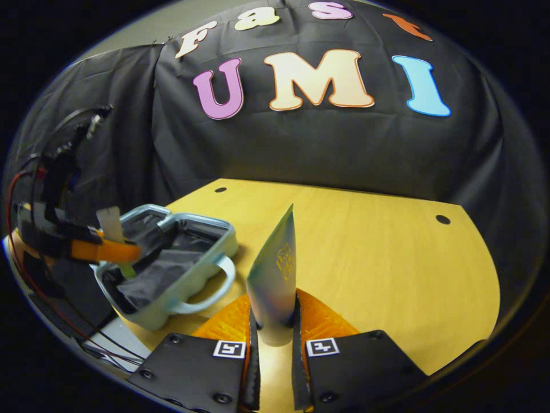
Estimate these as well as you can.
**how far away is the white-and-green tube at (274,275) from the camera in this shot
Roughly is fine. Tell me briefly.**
Around 9 centimeters.

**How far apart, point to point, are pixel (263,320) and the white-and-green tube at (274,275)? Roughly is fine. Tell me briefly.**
About 4 centimeters, straight-line.

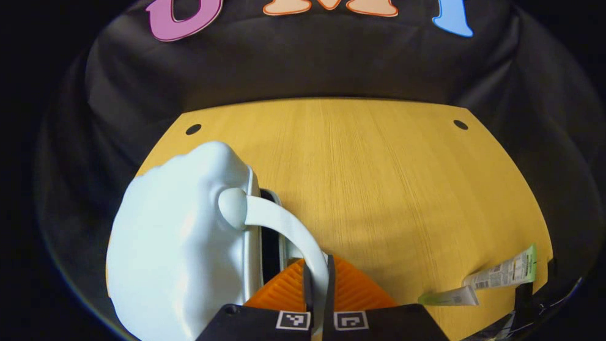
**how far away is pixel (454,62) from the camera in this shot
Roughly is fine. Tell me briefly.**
Around 38 centimeters.

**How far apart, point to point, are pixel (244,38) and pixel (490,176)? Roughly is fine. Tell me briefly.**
About 82 centimeters, straight-line.

